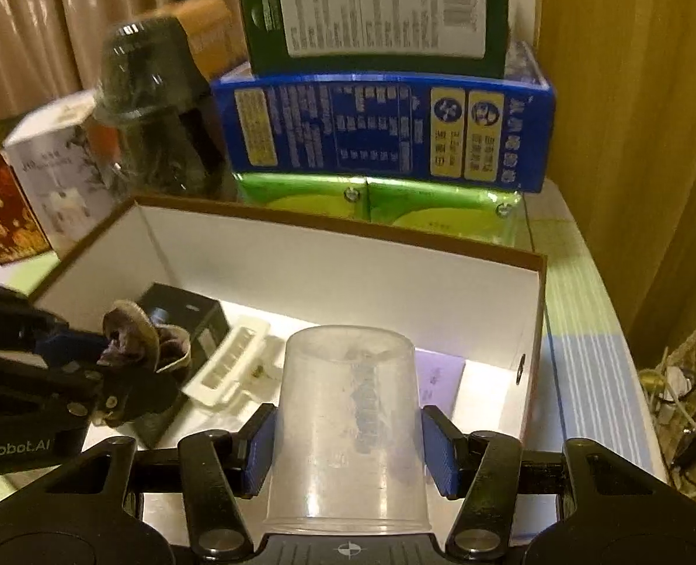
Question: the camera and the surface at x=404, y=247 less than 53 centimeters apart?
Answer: yep

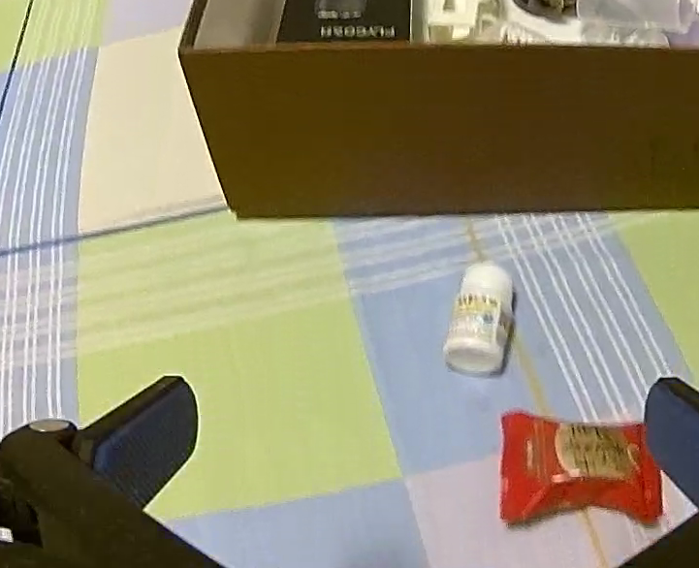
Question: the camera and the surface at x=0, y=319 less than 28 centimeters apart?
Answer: nope

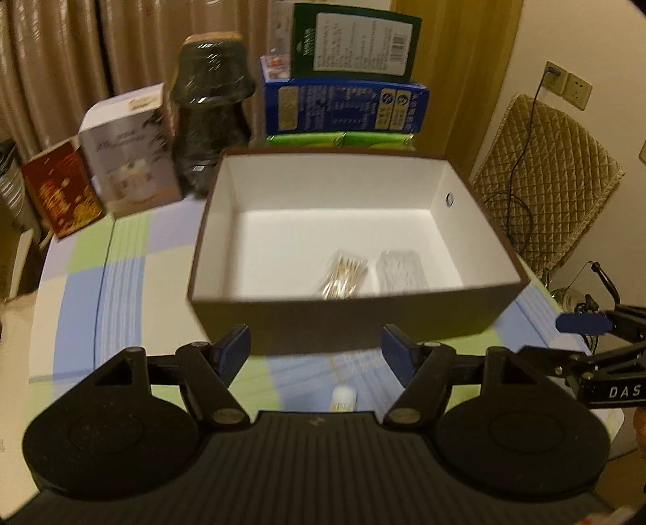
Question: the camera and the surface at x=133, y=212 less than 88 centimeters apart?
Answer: yep

